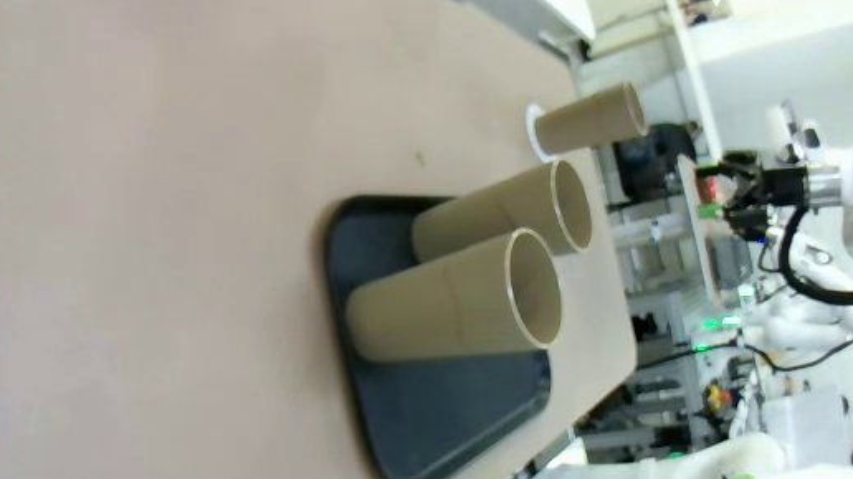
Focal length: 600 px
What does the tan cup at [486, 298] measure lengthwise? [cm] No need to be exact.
About 17 centimetres.
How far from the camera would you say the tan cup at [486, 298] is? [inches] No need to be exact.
15 inches from the camera.
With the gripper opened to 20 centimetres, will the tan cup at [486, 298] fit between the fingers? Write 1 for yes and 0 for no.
1
